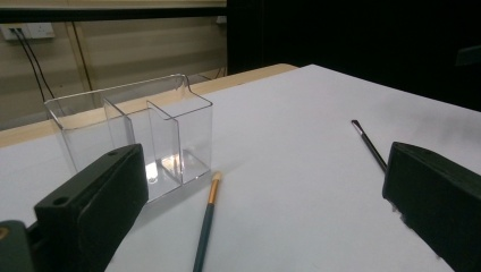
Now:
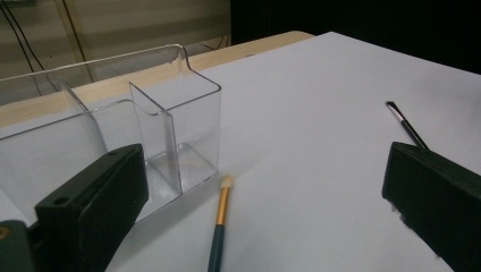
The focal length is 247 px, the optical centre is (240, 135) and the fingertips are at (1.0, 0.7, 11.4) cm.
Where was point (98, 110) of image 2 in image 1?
[129, 114]
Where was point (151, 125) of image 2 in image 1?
[163, 128]
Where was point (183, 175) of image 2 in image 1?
[183, 169]
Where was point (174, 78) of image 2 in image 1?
[179, 101]
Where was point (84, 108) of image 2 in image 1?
[121, 113]
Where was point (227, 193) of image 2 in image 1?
[217, 183]
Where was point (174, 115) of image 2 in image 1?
[179, 121]
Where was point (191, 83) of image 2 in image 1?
[191, 101]
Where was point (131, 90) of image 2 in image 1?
[147, 105]
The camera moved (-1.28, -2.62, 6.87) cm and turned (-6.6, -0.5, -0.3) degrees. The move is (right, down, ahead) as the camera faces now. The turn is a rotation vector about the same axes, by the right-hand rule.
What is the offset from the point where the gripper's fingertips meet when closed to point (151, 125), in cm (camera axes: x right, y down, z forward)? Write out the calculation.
In image 1: (163, 128)
Lens distortion: small
Corrected for the turn = (163, 128) rotated by (6.6, 0.5, 0.3) degrees = (165, 99)
Disparity in y = 99 - 125 = -26 px
Pixels from centre = 99 - 135 = -36 px
Depth = (focal length * move down - pixels from centre * move ahead) / disparity = (247 * (-2.62) - (-36) * 6.87) / (-26) = (-647.14 - (-247.32)) / (-26) = -399.82 / (-26) = 15.4 cm
Right of the camera = (x - centre x) * depth / focal length = (151 - 240) * 15.4 / 247 = -5.5 cm
Down from the camera = (y - centre y) * depth / focal length = (125 - 135) * 15.4 / 247 = -0.6 cm
From the fingertips = (right, down, depth) - fingertips = (-5.5, -0.6, 15.4) - (1.0, 0.7, 11.4) = (-6.5, -1.3, 4.0) cm
Between the fingers? no
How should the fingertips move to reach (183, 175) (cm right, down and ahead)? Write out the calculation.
In image 1: (183, 169)
Lens distortion: small
Corrected for the turn = (183, 169) rotated by (6.6, 0.5, 0.3) degrees = (186, 140)
Disparity in y = 140 - 175 = -35 px
Pixels from centre = 140 - 135 = 5 px
Depth = (focal length * move down - pixels from centre * move ahead) / disparity = (247 * (-2.62) - 5 * 6.87) / (-35) = (-647.14 - 34.35) / (-35) = -681.49 / (-35) = 19.5 cm
Right of the camera = (x - centre x) * depth / focal length = (183 - 240) * 19.5 / 247 = -4.5 cm
Down from the camera = (y - centre y) * depth / focal length = (175 - 135) * 19.5 / 247 = 3.2 cm
From the fingertips = (right, down, depth) - fingertips = (-4.5, 3.2, 19.5) - (1.0, 0.7, 11.4) = (-5.5, 2.5, 8.1) cm
Between the fingers? no
